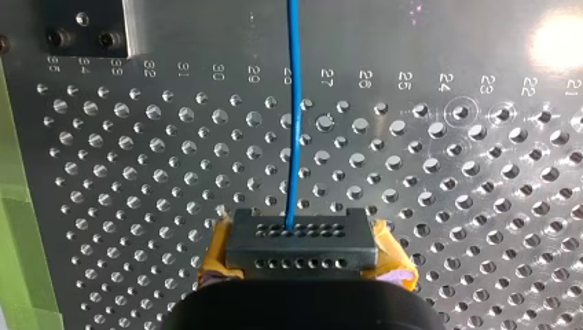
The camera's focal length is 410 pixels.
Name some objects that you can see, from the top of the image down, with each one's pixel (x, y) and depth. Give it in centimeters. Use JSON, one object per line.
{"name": "black metal block", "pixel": [73, 28], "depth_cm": 22.7}
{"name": "green tape", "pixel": [28, 301], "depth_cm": 31.5}

